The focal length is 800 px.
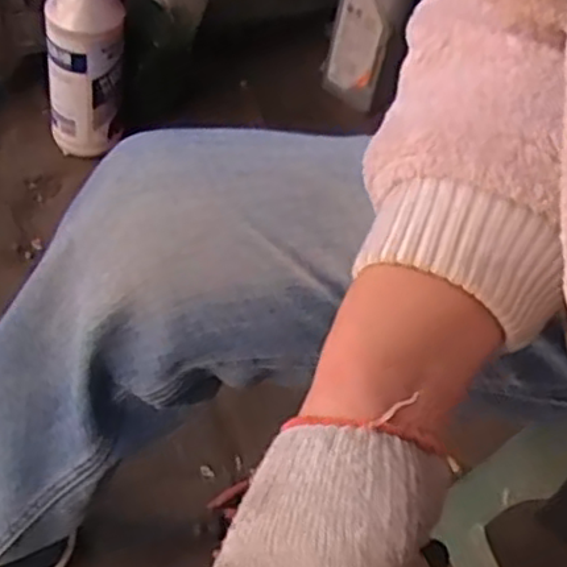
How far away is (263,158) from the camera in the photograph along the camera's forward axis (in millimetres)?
442

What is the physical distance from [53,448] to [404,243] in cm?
34.4

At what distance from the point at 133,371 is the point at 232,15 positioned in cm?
66.8

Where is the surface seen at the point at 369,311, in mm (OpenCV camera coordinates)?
(31, 11, 299)

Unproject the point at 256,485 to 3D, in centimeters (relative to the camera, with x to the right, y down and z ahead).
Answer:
(-0.9, 6.8, 26.7)

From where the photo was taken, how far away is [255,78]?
1.115m

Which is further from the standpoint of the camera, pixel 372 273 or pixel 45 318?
pixel 45 318

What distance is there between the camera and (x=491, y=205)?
0.317 metres

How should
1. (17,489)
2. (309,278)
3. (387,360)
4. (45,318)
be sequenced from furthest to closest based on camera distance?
(17,489) → (45,318) → (309,278) → (387,360)

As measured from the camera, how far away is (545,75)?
12.88 inches

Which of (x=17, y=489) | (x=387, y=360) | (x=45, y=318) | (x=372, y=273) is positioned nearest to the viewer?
(x=387, y=360)

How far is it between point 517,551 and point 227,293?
48.4 centimetres

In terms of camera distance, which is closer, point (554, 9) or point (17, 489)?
point (554, 9)

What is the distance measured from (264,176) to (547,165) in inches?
6.32

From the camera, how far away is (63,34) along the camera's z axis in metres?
0.900

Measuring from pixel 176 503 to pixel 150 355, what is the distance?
362 mm

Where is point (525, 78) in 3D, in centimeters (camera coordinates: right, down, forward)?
(9.4, -8.0, 32.9)

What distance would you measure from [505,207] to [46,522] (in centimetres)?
44.2

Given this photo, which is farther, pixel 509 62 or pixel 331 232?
pixel 331 232

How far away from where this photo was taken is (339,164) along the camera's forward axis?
1.462ft

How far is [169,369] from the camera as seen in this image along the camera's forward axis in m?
0.468

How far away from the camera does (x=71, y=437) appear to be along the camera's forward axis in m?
0.539

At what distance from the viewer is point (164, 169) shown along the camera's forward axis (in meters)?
0.428
